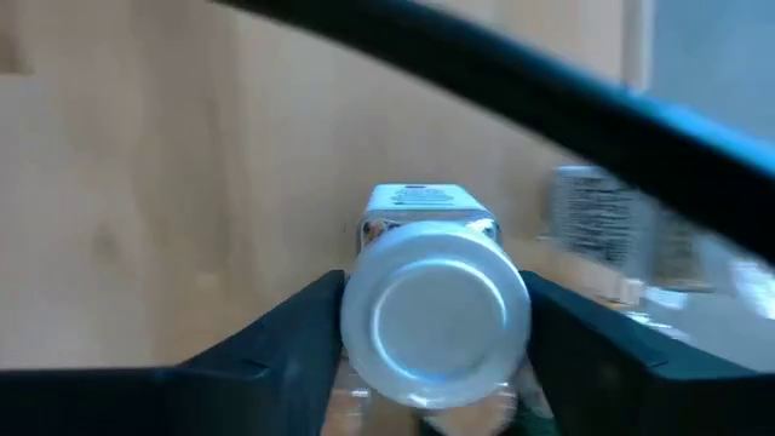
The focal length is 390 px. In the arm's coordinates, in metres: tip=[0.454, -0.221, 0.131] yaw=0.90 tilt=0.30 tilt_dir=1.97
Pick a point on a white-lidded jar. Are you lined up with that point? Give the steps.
White-lidded jar: pixel (437, 300)
Spot straight below the gripper: (430, 286)
Gap right in the image ~ -0.004 m
Gap up in the image ~ 0.003 m
Image right, in the arm's axes = (cos(yaw), sin(yaw)) = (cos(0.90), sin(0.90)) = (0.622, 0.783)
Image up, in the arm's axes = (-sin(yaw), cos(yaw)) = (-0.783, 0.622)
Move = gap right * image right + gap up * image up = -0.004 * (0.622, 0.783) + 0.003 * (-0.783, 0.622) = (-0.005, -0.001) m
New position = tip + move = (0.454, -0.221) + (-0.005, -0.001) = (0.449, -0.222) m
Length of the move = sqrt((-0.005)**2 + (-0.001)**2) = 0.005 m
Lined up (within 0.02 m)? 0.005 < 0.02, so yes
